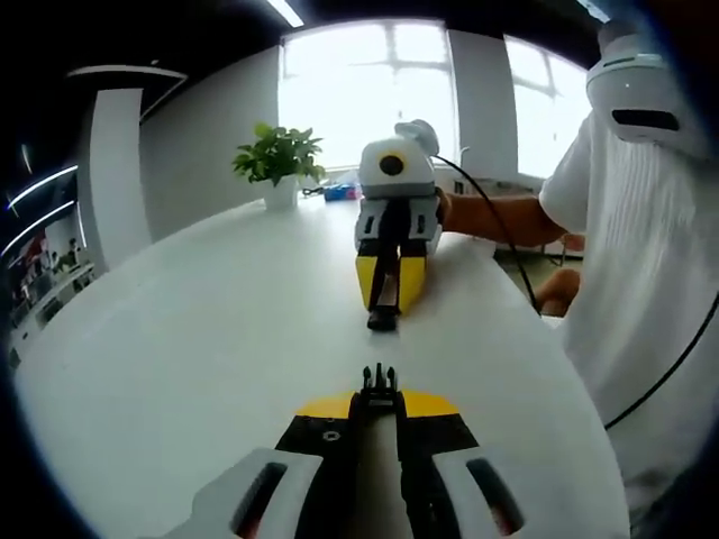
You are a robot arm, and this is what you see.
Find a buckle. Give the pixel, then the depth in centimetres.

(x=378, y=384), 13.2cm

Find a potted plant and give the pixel.

(x=278, y=161)

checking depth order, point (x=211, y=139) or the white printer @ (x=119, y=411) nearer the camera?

not found

Where in the image can you see a white table?

(x=202, y=337)

